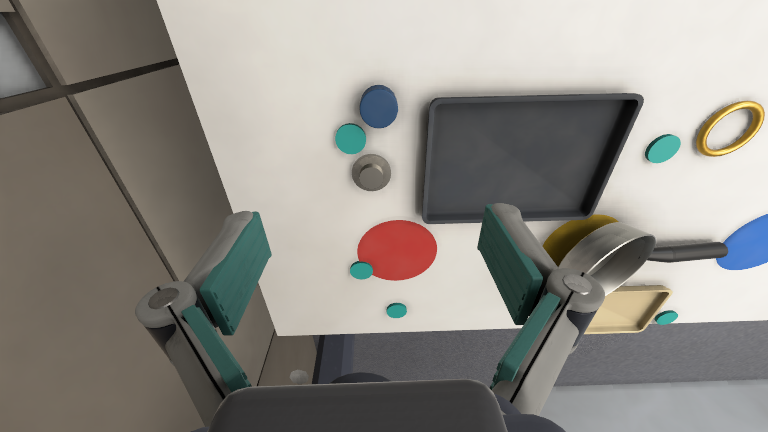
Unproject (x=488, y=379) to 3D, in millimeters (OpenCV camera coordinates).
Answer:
(715, 1119, 2063)

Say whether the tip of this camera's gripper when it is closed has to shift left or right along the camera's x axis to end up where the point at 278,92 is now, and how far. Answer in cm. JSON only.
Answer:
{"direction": "left", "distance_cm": 9.7}

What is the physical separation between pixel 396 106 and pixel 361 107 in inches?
1.28

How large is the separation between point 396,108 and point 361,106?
0.107ft

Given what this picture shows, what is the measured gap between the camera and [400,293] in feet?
1.496

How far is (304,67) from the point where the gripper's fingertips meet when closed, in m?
0.213

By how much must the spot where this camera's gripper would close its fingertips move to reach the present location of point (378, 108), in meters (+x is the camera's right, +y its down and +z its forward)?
(-0.001, -0.106, 0.145)

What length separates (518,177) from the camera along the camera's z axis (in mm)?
345

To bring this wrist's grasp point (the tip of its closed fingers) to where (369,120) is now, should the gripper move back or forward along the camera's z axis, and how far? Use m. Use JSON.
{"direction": "forward", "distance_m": 0.151}

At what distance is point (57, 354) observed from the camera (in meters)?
0.375

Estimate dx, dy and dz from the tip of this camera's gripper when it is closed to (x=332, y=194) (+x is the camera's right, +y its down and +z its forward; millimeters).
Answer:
(-56, -31, 219)

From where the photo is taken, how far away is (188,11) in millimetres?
252

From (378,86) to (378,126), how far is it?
0.036m

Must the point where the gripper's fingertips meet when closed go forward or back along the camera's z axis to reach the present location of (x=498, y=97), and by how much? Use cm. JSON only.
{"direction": "forward", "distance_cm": 14.4}

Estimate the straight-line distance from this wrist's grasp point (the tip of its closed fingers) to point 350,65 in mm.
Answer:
205

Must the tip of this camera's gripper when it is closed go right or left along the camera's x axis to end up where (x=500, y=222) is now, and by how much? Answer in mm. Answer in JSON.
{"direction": "right", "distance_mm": 50}

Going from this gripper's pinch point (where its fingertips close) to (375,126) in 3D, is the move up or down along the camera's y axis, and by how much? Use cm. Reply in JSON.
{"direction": "up", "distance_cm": 9.2}

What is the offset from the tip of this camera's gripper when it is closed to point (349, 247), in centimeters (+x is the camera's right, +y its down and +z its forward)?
(-4.1, 3.6, 26.6)

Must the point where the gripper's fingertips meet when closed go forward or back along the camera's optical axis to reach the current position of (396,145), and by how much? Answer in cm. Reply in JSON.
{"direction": "forward", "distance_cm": 18.7}

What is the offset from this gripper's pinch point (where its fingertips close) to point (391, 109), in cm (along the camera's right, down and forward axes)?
(1.2, -10.6, 14.6)
